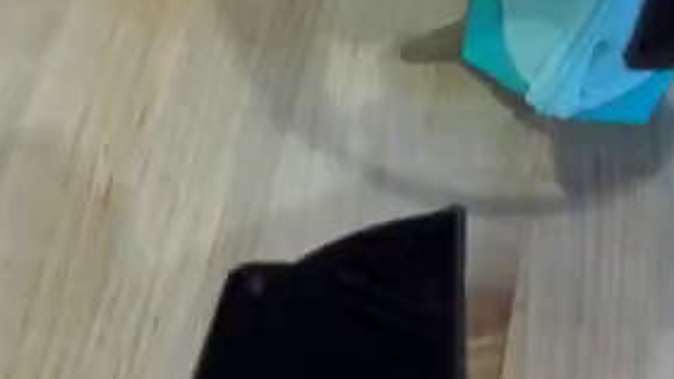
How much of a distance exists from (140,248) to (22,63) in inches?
3.35

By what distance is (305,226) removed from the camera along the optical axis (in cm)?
31.3

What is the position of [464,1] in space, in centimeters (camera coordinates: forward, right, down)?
(34.2, 5.1, -7.5)

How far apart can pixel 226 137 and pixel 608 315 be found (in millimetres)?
151

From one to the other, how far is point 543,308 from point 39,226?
0.575ft

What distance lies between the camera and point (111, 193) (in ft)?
1.052

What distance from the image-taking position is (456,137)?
1.057 feet

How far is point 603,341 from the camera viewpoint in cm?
29.5

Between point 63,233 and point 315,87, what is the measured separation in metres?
0.101

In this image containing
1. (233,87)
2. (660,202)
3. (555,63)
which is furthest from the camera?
(233,87)

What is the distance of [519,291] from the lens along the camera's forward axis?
0.302 meters

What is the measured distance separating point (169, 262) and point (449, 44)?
131mm

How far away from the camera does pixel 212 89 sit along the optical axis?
0.333m

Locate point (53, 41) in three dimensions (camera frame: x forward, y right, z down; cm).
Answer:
(34.2, -10.3, -5.5)

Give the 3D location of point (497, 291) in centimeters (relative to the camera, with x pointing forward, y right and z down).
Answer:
(30.3, 5.6, 3.6)

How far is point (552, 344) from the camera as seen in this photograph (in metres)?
0.295

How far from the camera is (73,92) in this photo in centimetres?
33.4

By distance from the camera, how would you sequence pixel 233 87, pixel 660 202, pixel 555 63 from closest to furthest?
pixel 555 63, pixel 660 202, pixel 233 87

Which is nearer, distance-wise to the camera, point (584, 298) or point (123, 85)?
point (584, 298)

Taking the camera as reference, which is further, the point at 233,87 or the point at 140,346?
the point at 233,87

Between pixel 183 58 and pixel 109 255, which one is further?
pixel 183 58

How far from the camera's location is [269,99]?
33.0 centimetres

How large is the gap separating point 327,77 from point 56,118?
0.097m
